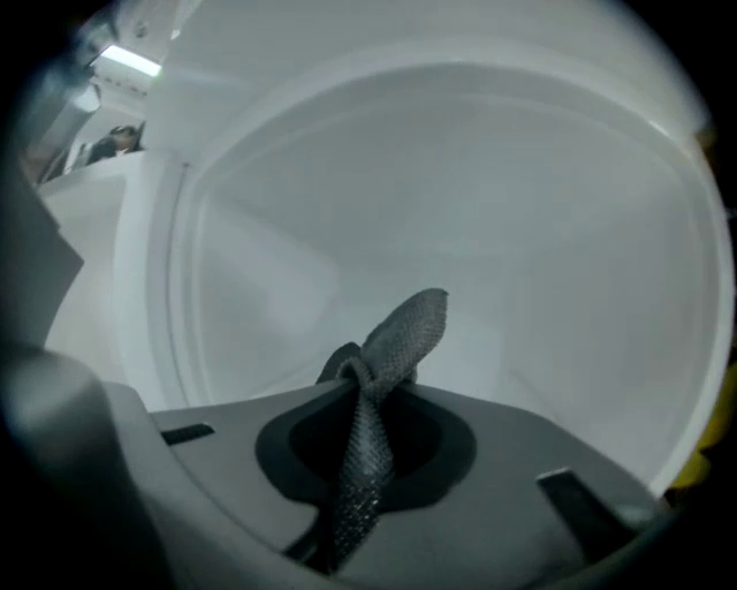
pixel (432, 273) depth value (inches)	6.9
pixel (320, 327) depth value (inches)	8.1
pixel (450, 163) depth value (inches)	5.7
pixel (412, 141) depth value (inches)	6.0
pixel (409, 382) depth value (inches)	3.6
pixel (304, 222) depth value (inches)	7.4
